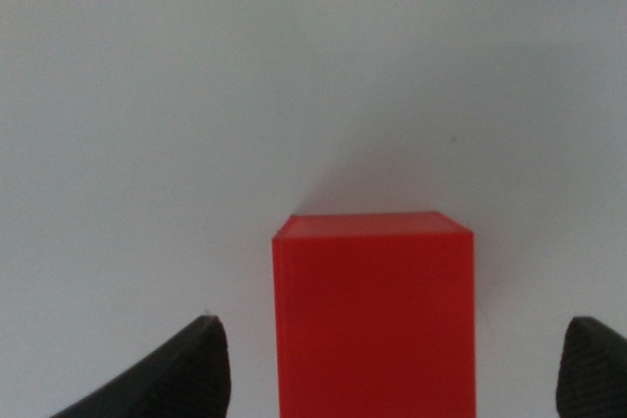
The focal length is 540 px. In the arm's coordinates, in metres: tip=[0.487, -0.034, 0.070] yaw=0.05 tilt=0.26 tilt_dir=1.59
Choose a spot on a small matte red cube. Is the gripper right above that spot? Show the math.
Small matte red cube: pixel (372, 270)
Where the gripper would land: (390, 332)
Offset right in the picture ≈ -0.004 m
Offset up in the picture ≈ 0.015 m
Picture right, in the arm's axes = (cos(yaw), sin(yaw)) = (cos(0.05), sin(0.05)) = (0.999, 0.050)
Picture up, in the arm's axes = (-sin(yaw), cos(yaw)) = (-0.050, 0.999)
Move = offset right × picture right + offset up × picture up = -0.004 × (0.999, 0.050) + 0.015 × (-0.050, 0.999) = (-0.005, 0.015) m
Target = tip + move = (0.487, -0.034) + (-0.005, 0.015) = (0.482, -0.019) m
Distance to move = √((-0.005)² + 0.015²) = 0.016 m
Lined up (within 0.02 m)? 0.016 < 0.02, so yes
